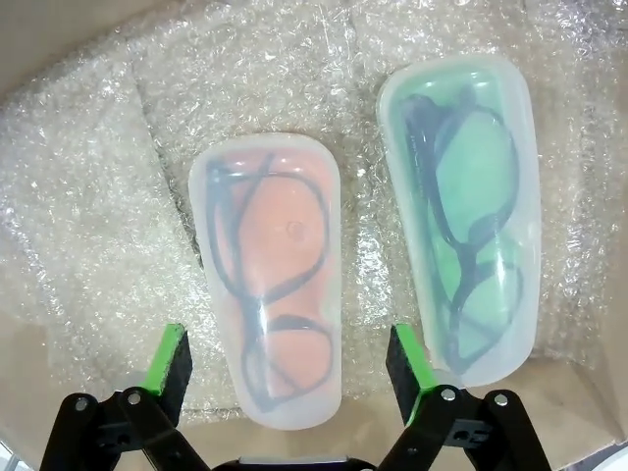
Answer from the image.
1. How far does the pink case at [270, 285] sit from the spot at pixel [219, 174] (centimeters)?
Somewhere around 5.8 cm.
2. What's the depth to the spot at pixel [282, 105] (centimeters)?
It's about 14.3 cm away.
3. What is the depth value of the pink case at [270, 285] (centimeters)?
Looks like 16.8 cm.
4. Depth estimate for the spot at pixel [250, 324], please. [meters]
Around 0.176 m.
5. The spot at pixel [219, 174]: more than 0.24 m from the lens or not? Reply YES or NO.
NO
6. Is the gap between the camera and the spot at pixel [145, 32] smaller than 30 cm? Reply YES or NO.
YES
